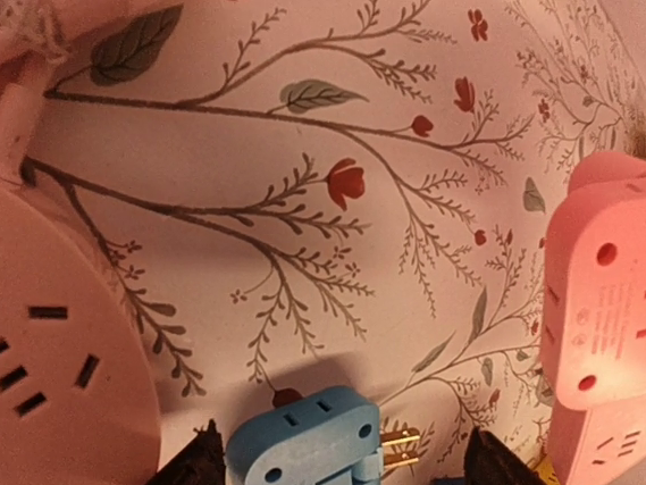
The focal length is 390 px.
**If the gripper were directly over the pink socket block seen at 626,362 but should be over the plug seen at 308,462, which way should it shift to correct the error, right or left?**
left

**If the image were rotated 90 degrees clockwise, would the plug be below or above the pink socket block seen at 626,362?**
above

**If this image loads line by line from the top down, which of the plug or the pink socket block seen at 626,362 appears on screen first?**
the pink socket block

